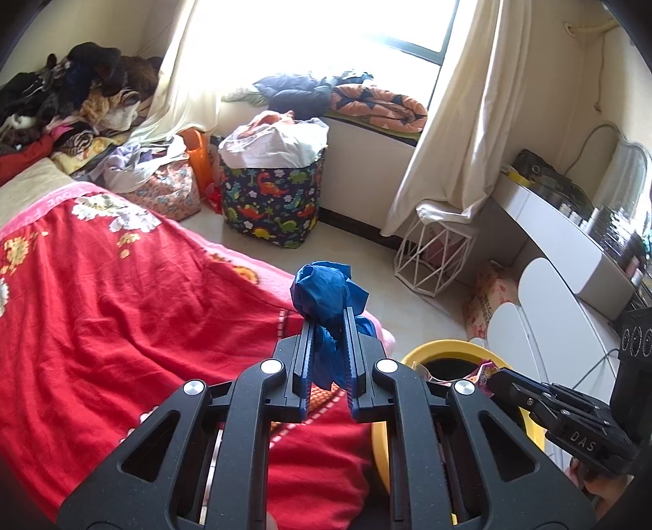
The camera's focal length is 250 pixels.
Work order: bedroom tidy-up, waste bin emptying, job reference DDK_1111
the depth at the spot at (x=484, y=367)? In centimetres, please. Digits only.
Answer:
15.3
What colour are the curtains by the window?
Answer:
The curtains are cream.
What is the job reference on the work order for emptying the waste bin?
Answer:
DDK_1111
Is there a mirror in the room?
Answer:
Yes, there is a mirror on the right, above the white dressing table.
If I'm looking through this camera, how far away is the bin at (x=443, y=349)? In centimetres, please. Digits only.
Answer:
30.2
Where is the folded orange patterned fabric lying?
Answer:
It is lying on the windowsill, next to some dark bundled cloth.
